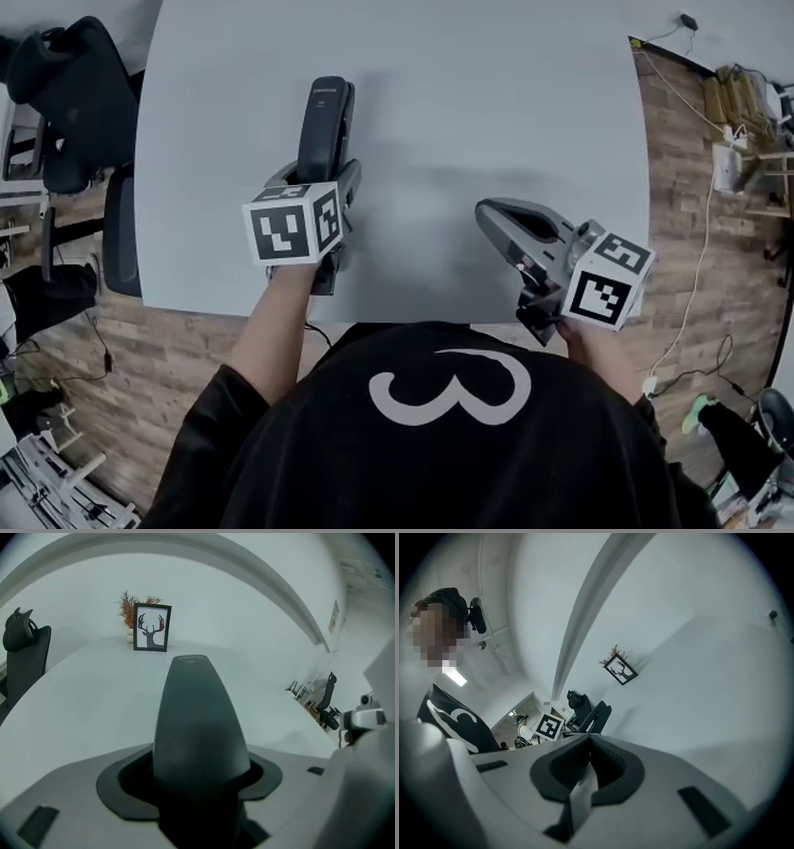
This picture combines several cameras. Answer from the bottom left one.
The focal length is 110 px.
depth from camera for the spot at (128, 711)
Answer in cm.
16.5 cm.
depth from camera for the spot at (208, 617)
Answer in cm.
63.7 cm.
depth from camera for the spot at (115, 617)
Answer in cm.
46.0 cm.
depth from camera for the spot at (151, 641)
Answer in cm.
40.9 cm.
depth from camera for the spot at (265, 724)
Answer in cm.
22.9 cm.
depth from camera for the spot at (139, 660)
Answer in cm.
33.7 cm.
